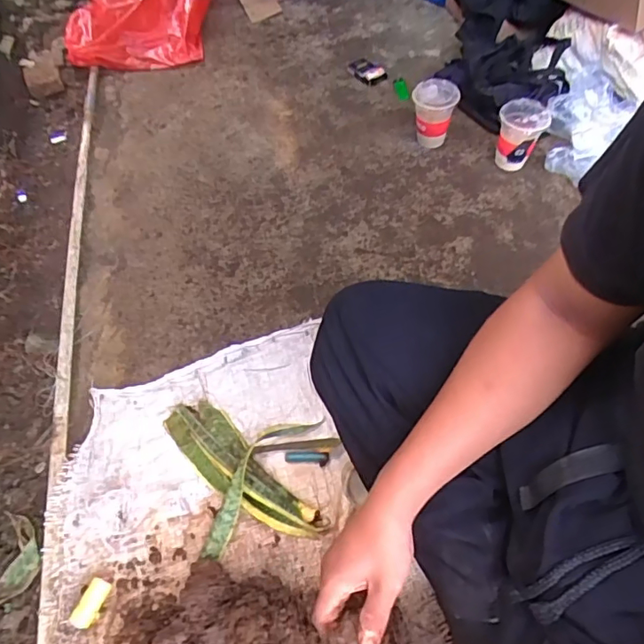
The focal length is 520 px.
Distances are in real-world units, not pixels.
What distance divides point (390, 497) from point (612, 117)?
0.992 metres

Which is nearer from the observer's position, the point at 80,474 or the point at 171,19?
the point at 80,474

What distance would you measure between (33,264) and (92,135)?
1.262ft

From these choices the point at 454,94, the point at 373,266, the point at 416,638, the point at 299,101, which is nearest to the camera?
the point at 416,638

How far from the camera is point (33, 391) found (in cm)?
83.6

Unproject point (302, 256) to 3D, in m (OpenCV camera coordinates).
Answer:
(-0.036, -0.121, 0.965)

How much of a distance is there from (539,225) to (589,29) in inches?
20.67

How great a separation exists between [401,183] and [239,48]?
67.9 centimetres

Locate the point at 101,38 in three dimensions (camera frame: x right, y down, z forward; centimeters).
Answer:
(-57.8, -74.3, 135.8)

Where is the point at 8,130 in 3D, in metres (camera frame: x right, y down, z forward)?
(-0.709, -0.432, 1.171)

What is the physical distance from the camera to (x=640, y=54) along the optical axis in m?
1.047

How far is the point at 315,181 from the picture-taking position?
3.546ft

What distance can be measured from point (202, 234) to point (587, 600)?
0.845 metres

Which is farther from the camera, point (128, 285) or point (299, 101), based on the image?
point (299, 101)

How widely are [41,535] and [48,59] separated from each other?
1.180 meters

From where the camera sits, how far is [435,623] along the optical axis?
1.973ft

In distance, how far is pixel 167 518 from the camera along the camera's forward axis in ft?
2.312

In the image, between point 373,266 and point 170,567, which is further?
point 373,266

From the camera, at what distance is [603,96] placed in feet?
3.421

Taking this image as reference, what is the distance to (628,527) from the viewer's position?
43.1cm

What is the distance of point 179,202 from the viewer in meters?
1.063

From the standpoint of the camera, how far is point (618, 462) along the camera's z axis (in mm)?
437

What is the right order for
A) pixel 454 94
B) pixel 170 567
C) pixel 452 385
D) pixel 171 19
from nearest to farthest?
1. pixel 452 385
2. pixel 170 567
3. pixel 454 94
4. pixel 171 19
